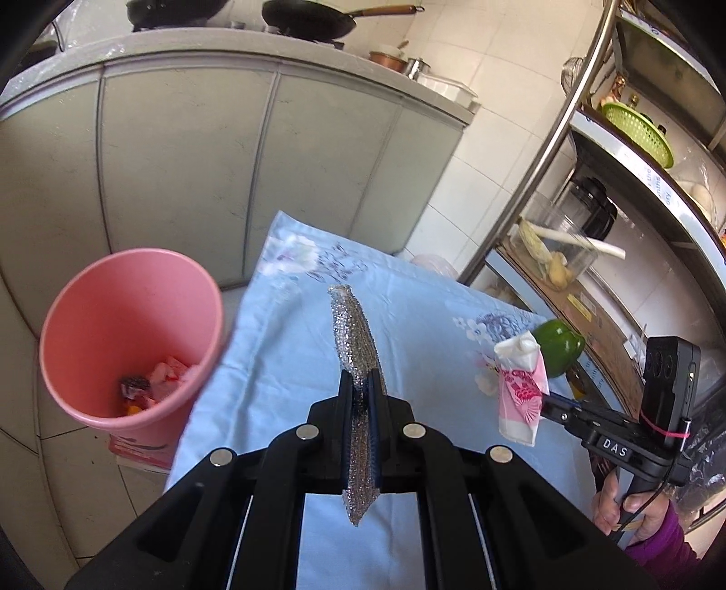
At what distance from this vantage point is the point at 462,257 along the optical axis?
1.08 meters

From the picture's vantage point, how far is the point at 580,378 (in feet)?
2.04

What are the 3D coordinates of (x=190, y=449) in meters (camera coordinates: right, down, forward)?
(-0.127, 0.106, 0.160)

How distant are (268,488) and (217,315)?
22.2cm

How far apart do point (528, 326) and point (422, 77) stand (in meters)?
1.01

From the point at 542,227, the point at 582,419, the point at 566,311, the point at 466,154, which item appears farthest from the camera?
the point at 466,154

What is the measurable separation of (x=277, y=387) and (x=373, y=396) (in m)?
0.16

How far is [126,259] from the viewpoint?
249 mm

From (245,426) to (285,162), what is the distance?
65.0cm

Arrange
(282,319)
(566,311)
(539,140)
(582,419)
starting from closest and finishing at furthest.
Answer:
(582,419) < (282,319) < (566,311) < (539,140)

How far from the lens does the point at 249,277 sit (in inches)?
34.19

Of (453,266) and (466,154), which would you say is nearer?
(466,154)

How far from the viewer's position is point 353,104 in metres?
0.59

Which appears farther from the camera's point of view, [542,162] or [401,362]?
[542,162]

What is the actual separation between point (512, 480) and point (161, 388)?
1.473 feet

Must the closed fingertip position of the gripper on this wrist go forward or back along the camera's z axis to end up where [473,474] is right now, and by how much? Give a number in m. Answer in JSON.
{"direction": "back", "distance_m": 0.065}

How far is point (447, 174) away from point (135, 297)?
1114mm

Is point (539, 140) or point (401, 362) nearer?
point (401, 362)

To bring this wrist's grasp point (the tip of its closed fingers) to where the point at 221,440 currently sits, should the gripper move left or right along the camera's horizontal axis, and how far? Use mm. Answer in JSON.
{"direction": "left", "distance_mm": 104}

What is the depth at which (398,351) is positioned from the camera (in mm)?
309

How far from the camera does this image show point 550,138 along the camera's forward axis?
0.39m

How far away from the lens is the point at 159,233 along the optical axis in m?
0.55

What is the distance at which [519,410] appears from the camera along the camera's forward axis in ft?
0.63

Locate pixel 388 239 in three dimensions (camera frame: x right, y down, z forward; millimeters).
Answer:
(117, -289, 1171)

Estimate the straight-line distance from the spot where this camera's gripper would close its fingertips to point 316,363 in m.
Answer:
0.14

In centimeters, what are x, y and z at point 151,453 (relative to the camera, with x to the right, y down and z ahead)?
(-25.4, 17.7, 23.3)

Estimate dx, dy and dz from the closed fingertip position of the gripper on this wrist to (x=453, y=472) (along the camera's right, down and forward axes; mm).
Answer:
(24, 7, -71)
